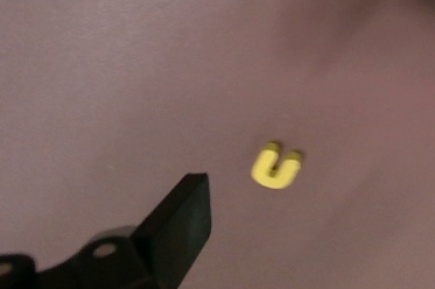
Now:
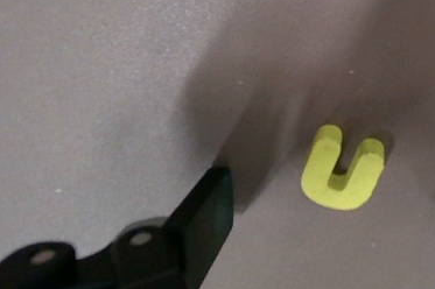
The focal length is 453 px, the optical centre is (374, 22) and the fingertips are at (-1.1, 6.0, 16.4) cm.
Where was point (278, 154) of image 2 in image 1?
[237, 155]
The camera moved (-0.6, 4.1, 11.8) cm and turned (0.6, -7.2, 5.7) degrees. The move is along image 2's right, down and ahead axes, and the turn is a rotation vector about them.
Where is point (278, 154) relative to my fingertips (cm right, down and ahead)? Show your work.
Match in image 1: (237, 155)
Lens distortion: small
With the camera's turn undone = (237, 155) rotated by (-0.6, 7.2, -5.7) degrees = (310, 166)
Disparity in x = 310 - 278 = 32 px
Pixels from centre = 310 - 374 = -64 px
Depth = (focal length · move right - pixels from centre · move ahead) / disparity = (453 · (-0.6) - (-64) · 11.8) / 32 = (-271.8 - (-755.2)) / 32 = 483.4 / 32 = 15.1 cm
Right of the camera = (x - centre x) · depth / focal length = (278 - 374) · 15.1 / 453 = -3.2 cm
Down from the camera = (y - centre y) · depth / focal length = (154 - 22) · 15.1 / 453 = 4.4 cm
From the fingertips = (right, down, depth) - fingertips = (-3.2, 4.4, 15.1) - (-1.1, 6.0, 16.4) = (-2.1, -1.6, -1.3) cm
Is that point where the fingertips would close? maybe
